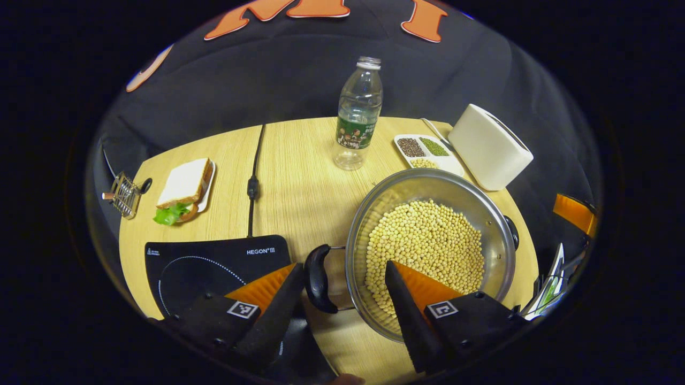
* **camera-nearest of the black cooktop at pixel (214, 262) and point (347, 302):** The black cooktop at pixel (214, 262).
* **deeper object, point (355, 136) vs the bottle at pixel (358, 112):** Point (355, 136).
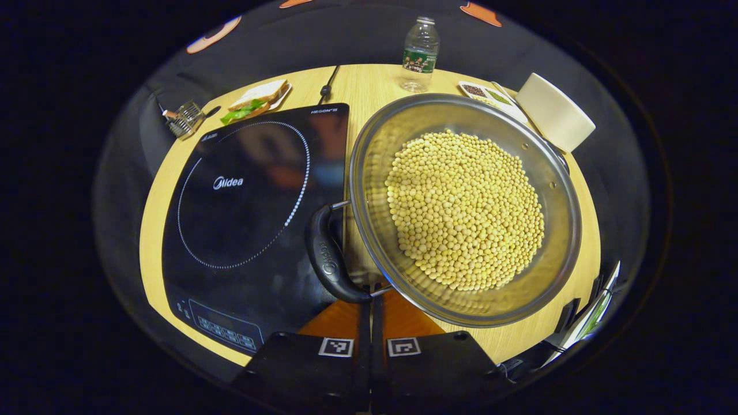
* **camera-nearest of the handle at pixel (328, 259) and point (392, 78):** The handle at pixel (328, 259).
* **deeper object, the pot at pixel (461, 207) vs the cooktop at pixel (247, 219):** The pot.
